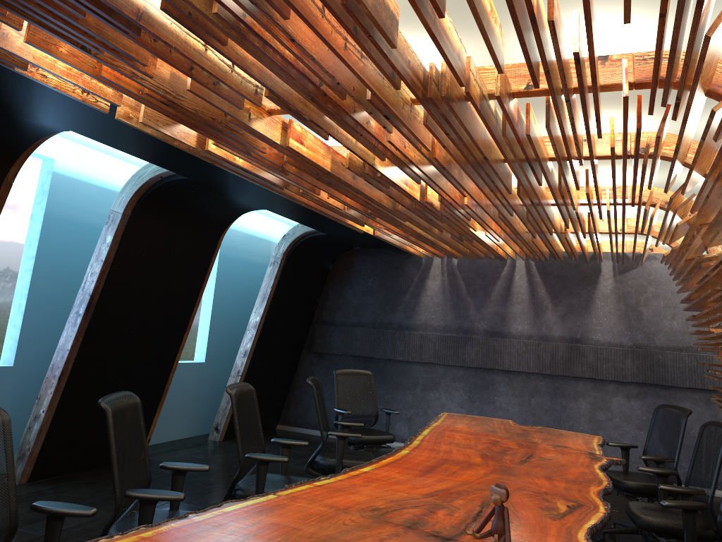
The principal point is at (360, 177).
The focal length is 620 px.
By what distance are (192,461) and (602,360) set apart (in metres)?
5.66

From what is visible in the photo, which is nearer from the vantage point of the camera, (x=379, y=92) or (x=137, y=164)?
(x=379, y=92)

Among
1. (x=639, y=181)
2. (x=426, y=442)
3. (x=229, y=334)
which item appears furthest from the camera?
(x=229, y=334)

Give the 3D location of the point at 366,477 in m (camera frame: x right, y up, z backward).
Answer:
(0.03, -1.82, -3.76)

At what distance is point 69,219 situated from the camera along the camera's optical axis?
7.12 metres

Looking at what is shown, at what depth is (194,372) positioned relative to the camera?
9137mm

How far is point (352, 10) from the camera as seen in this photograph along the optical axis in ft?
8.17

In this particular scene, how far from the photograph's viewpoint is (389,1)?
8.85 feet

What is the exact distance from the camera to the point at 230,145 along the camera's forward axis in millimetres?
4486

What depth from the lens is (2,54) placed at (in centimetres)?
326

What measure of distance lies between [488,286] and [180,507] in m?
5.54

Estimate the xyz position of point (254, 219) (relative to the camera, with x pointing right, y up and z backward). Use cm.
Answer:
(-185, -71, -1076)

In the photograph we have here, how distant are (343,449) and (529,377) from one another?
15.0 ft

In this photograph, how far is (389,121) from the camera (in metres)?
3.73

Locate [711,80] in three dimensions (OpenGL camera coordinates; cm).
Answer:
(178, 50, -314)

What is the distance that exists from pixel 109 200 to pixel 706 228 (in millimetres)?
6483

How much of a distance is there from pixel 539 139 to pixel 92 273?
15.0 feet

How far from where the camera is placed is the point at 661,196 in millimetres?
5949

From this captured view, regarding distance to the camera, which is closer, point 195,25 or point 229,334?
point 195,25

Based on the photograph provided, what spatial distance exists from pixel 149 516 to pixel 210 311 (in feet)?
21.7

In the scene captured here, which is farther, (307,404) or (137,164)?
(307,404)

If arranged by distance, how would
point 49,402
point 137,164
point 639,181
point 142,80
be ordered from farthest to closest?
point 137,164
point 639,181
point 49,402
point 142,80

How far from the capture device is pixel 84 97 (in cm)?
385
